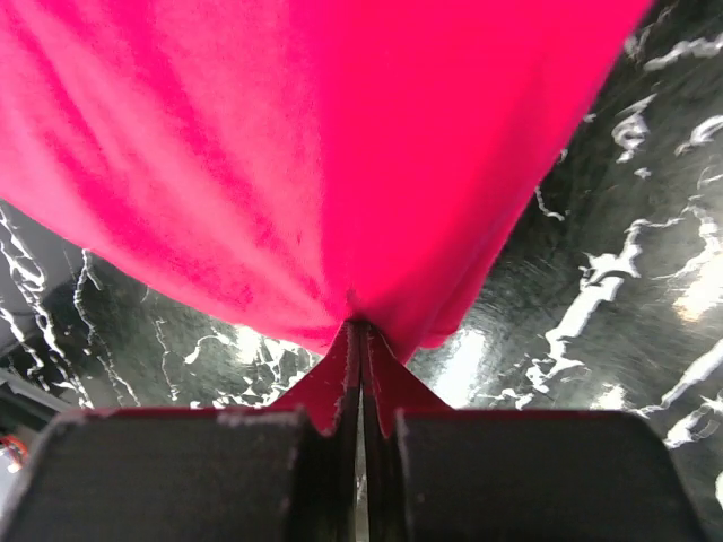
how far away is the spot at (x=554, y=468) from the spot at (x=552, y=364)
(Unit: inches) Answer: 5 in.
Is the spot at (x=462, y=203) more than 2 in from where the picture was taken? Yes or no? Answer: Yes.
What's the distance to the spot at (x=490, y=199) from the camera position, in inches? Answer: 4 in.
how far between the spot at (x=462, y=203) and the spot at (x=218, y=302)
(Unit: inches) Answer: 4 in.
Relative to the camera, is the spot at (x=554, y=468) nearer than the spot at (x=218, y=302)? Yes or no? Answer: Yes.
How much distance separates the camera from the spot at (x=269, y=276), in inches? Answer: 6 in.
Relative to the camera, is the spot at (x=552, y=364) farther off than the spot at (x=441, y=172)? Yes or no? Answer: Yes.
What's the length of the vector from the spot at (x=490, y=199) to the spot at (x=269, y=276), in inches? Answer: 3 in.
